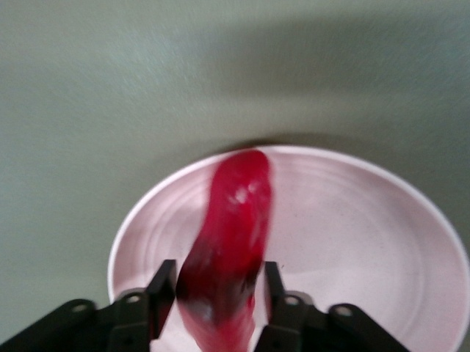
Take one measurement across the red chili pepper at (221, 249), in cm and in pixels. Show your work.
Physical size ≈ 3.5 cm
Opposite edges: (193, 245), (263, 255)
Size in pixels = sqrt((263 - 193)^2 + (255 - 245)^2) = 71 px
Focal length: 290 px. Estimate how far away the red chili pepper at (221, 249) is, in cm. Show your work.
Depth = focal length * physical size / size in pixels = 290 * 3.5 / 71 = 14.3 cm
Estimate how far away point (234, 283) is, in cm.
13.2
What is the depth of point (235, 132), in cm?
15.4
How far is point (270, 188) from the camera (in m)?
0.133
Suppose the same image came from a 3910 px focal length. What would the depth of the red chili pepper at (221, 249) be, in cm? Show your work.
Depth = focal length * physical size / size in pixels = 3910 * 3.5 / 71 = 192.7 cm
